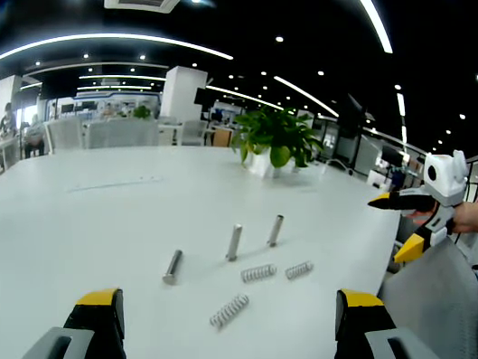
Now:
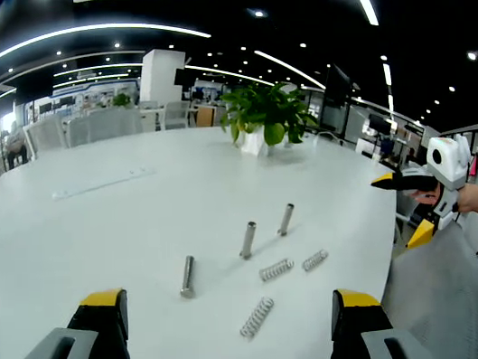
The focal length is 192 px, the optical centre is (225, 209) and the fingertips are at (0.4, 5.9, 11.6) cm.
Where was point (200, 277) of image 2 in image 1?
[184, 269]
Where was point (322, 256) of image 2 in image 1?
[307, 267]
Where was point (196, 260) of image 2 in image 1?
[184, 255]
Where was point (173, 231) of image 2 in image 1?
[168, 230]
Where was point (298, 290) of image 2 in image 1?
[277, 294]
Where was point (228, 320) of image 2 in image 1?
[201, 310]
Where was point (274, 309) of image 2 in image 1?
[248, 306]
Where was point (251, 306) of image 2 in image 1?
[225, 299]
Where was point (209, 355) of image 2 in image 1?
[176, 337]
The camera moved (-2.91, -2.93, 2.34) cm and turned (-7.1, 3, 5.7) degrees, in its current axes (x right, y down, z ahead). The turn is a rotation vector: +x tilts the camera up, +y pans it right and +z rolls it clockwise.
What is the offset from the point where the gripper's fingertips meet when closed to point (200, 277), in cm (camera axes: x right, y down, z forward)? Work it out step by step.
Match in image 1: (184, 269)
Lens distortion: small
Corrected for the turn = (184, 269) rotated by (7.1, -3, -5.7) degrees = (180, 248)
Parallax in y = 248 - 277 = -29 px
Pixels from centre = 248 - 209 = 39 px
Depth = (focal length · move down - pixels from centre · move ahead) / parallax = (192 · (-2.93) - 39 · 2.34) / (-29) = (-562.56 - 91.26) / (-29) = -653.82 / (-29) = 22.5 cm
Right of the camera ≈ -3.1 cm
Down from the camera ≈ 8.4 cm
From the fingertips = (right, down, depth) - fingertips = (-3.1, 8.4, 22.5) - (0.4, 5.9, 11.6) = (-3.5, 2.5, 10.9) cm
Between the fingers? no
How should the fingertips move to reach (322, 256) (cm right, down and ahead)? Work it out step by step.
Match in image 1: (307, 267)
Lens distortion: too large to triangulate
Depth ≈ 26.3 cm
Right of the camera ≈ 14.9 cm
Down from the camera ≈ 7.2 cm
From the fingertips = (right, down, depth) - fingertips = (14.9, 7.2, 26.3) - (0.4, 5.9, 11.6) = (14.5, 1.3, 14.7) cm
Between the fingers? no
